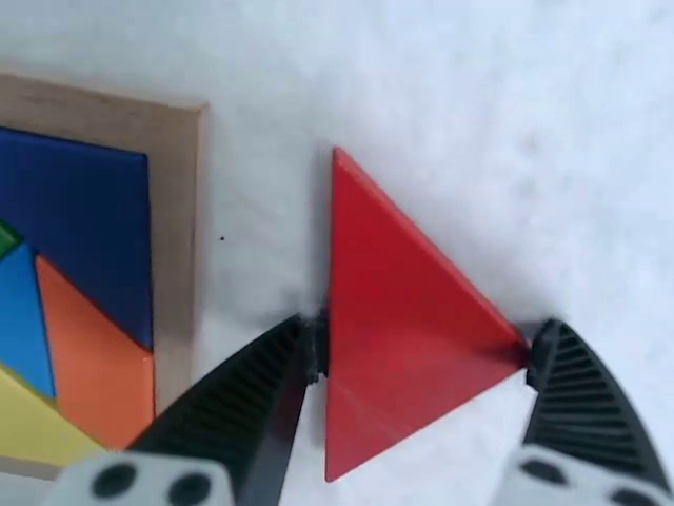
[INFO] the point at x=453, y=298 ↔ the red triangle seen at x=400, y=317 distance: 1.3 centimetres
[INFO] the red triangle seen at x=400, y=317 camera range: 11.1 centimetres
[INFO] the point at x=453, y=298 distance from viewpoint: 10.8 centimetres
